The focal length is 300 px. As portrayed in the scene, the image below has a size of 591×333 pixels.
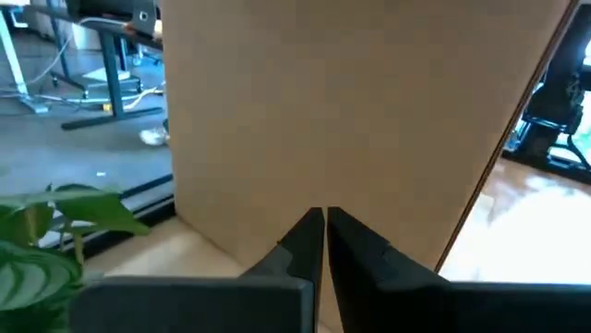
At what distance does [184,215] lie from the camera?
0.317 metres

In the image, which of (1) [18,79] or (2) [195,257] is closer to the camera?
(2) [195,257]

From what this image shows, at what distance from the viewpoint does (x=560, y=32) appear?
11.6cm

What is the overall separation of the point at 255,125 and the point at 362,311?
170mm

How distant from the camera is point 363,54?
159 millimetres

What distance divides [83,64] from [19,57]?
40.3 centimetres

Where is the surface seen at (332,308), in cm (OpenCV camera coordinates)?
(2.7, 10.6, 22.9)

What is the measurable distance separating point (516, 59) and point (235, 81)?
16.5 cm

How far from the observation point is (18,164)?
152.6 centimetres

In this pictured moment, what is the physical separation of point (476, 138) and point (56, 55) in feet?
10.419

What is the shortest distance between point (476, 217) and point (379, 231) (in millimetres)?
274

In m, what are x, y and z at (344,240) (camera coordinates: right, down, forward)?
(0.012, 0.019, 0.080)

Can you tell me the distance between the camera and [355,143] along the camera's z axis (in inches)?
6.99

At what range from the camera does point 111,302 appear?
37 mm

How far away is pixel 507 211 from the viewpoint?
0.408m

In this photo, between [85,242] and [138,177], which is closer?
[85,242]

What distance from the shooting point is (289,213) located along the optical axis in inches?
8.91

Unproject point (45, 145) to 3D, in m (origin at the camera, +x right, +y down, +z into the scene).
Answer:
(-1.468, -0.143, 1.718)

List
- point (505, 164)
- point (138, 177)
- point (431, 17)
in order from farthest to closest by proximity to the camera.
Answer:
point (138, 177), point (505, 164), point (431, 17)

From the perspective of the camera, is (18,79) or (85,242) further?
(18,79)

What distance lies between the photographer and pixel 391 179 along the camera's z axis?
0.172 meters

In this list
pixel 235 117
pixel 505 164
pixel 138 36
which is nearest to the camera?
pixel 235 117

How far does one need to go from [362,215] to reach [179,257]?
0.187 metres
